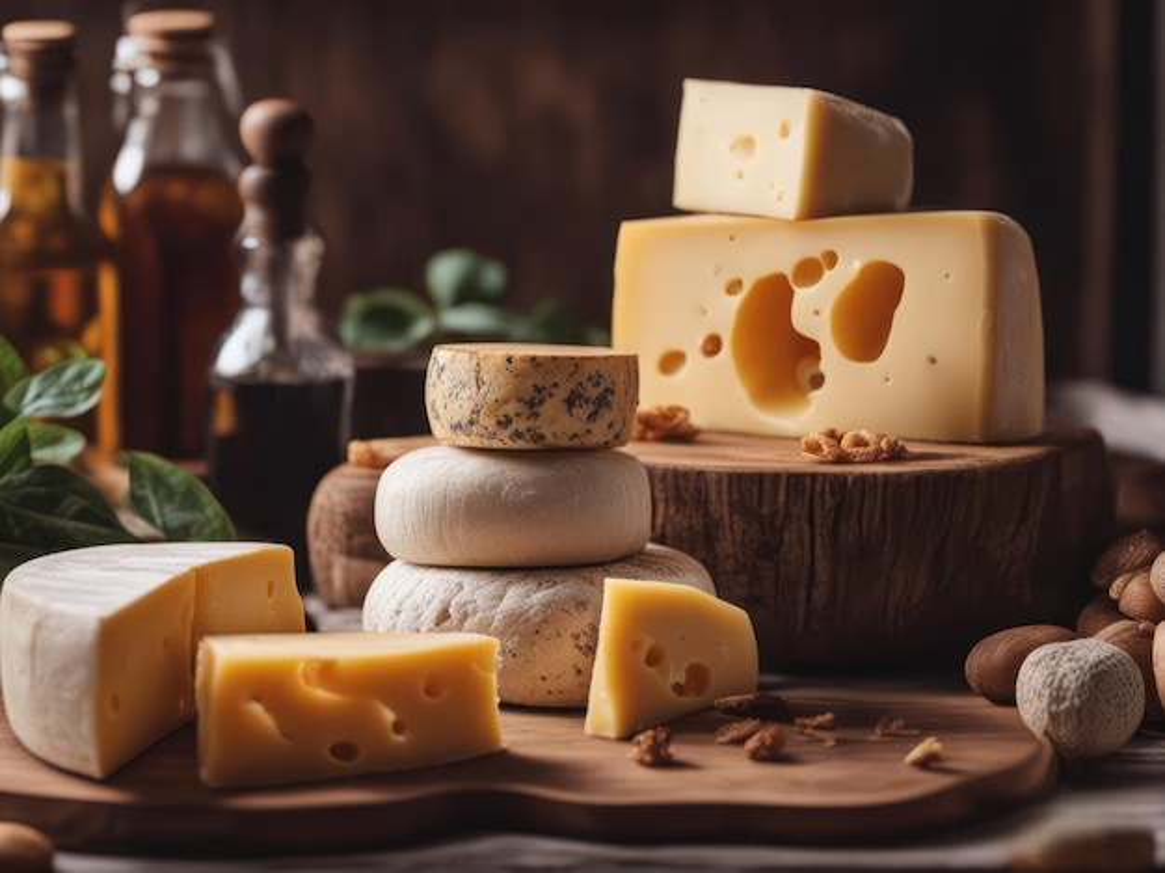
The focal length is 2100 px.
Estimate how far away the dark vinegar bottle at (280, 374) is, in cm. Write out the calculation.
Opposite edges: (304, 109), (304, 588)
Real size ~ 19.1 cm
Apparent size = 588 - 109 = 479 px
Distance from the camera = focal length * real size / apparent size = 2100 * 19.1 / 479 = 83.7 cm
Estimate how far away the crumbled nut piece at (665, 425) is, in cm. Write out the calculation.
Opposite edges: (633, 432), (697, 429)
Real size ~ 2.3 cm
Apparent size = sqrt((697 - 633)**2 + (432 - 429)**2) = 64 px
Distance from the camera = focal length * real size / apparent size = 2100 * 2.3 / 64 = 75.5 cm
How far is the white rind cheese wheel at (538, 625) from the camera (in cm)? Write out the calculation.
Opposite edges: (362, 617), (716, 592)
Real size ~ 10.6 cm
Apparent size = sqrt((716 - 362)**2 + (617 - 592)**2) = 355 px
Distance from the camera = focal length * real size / apparent size = 2100 * 10.6 / 355 = 62.7 cm
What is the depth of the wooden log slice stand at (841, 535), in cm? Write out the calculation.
Opposite edges: (652, 535), (1112, 535)
Real size ~ 15.3 cm
Apparent size = 1112 - 652 = 460 px
Distance from the camera = focal length * real size / apparent size = 2100 * 15.3 / 460 = 69.8 cm
